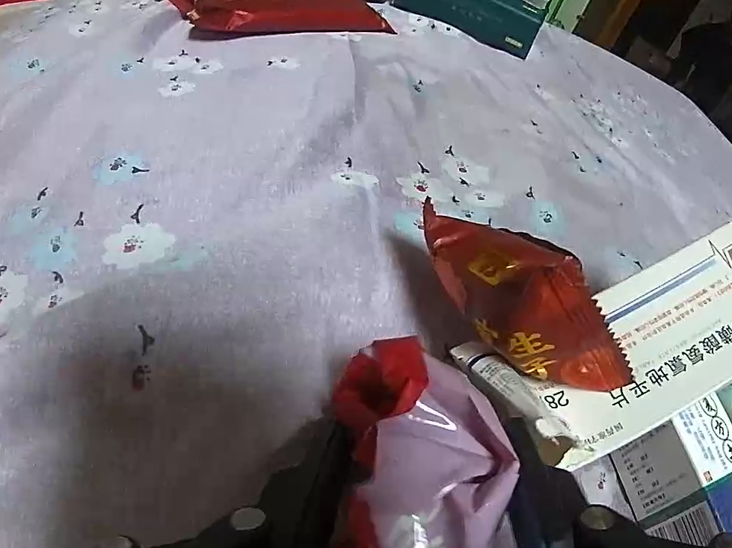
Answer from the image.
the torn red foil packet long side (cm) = 6.5
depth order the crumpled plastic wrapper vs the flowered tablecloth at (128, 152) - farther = flowered tablecloth
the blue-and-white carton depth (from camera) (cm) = 11.9
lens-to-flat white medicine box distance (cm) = 13.0
